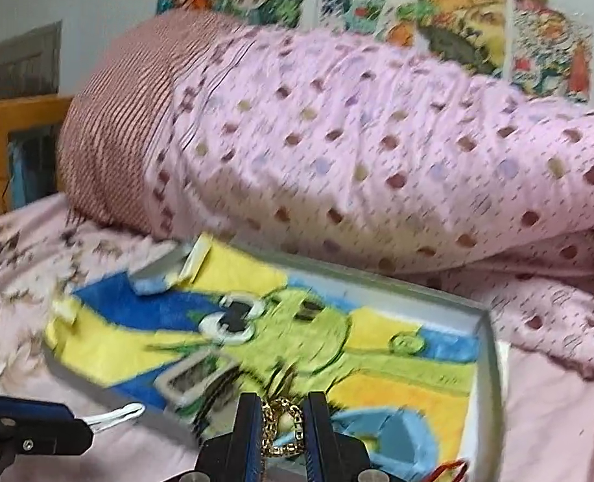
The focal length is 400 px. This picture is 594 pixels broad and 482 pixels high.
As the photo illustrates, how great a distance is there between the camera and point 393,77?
0.461m

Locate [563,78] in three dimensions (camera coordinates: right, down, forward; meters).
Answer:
(0.755, -0.497, 0.887)

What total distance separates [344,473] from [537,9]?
125.7 cm

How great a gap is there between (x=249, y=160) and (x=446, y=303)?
0.259 metres

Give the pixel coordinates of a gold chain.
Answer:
(280, 424)

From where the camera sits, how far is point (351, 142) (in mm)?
413

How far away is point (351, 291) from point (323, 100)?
0.228 m

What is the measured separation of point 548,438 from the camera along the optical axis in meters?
0.241

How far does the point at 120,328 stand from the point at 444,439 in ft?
0.973

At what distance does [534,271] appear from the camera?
1.296 ft

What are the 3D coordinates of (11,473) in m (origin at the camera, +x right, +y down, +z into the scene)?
(-0.184, 0.140, 0.173)

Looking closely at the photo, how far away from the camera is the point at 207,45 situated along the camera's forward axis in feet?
1.795

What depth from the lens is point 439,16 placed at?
93.5cm

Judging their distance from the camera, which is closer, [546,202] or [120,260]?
[546,202]

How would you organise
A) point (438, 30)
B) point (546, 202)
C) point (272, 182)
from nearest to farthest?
point (546, 202) → point (272, 182) → point (438, 30)

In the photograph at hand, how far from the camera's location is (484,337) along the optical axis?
34.8 centimetres

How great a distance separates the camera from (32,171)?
1488 mm

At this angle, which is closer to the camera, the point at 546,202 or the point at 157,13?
the point at 546,202
